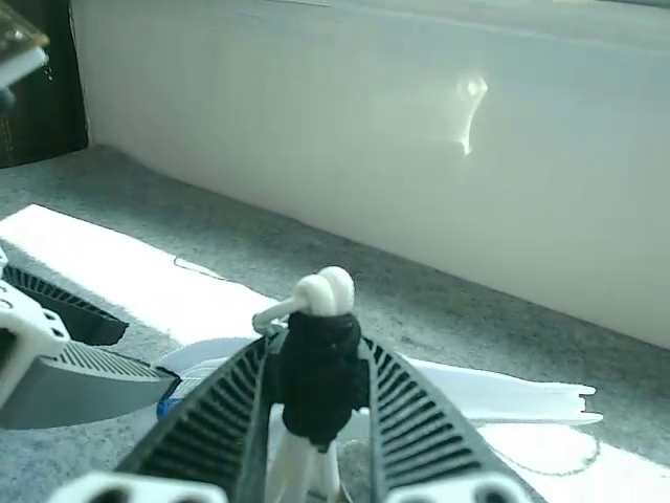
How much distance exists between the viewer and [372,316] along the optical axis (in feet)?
1.38

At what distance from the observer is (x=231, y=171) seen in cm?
58.8

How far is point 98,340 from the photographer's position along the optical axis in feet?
0.71

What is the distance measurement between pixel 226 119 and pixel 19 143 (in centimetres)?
30.2

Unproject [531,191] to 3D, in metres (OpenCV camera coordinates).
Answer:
(0.168, -0.056, 0.434)

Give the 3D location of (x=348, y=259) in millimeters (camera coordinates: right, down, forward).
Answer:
(0, 8, 506)

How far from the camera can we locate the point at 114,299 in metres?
0.40

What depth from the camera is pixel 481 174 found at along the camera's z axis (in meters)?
0.45

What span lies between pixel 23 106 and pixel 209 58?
28.3 cm

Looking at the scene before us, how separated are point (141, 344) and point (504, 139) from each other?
34.8 centimetres

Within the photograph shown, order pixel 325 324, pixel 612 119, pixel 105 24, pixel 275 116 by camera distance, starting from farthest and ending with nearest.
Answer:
1. pixel 105 24
2. pixel 275 116
3. pixel 612 119
4. pixel 325 324

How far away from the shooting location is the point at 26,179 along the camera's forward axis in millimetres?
581

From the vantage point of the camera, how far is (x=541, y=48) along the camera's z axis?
37.9 cm

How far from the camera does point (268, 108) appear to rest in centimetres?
52.7

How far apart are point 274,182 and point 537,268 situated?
0.31 m

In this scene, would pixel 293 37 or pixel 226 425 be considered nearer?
pixel 226 425

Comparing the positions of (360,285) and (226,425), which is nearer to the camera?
(226,425)

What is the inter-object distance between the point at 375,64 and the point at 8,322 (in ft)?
1.30

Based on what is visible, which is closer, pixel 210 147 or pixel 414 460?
pixel 414 460

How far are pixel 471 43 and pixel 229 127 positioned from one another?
0.968ft

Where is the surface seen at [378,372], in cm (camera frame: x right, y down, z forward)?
(0.7, 2.8, 11.1)

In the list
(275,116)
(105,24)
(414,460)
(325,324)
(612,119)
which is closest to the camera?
(414,460)

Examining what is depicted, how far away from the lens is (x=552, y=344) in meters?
0.42
